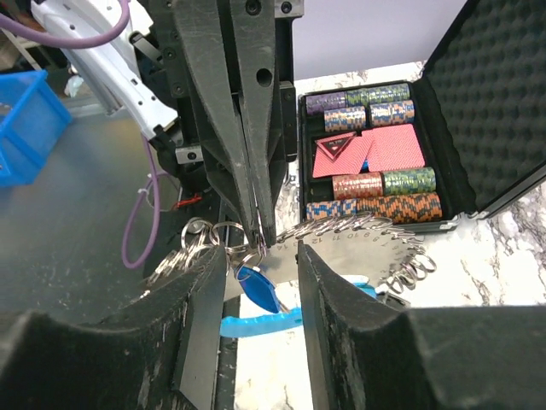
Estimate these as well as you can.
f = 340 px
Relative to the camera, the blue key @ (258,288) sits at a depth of 171 millimeters.
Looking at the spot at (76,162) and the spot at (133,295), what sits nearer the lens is the spot at (133,295).
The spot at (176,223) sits 548 millimeters from the camera.
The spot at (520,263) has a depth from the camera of 413 millimeters.
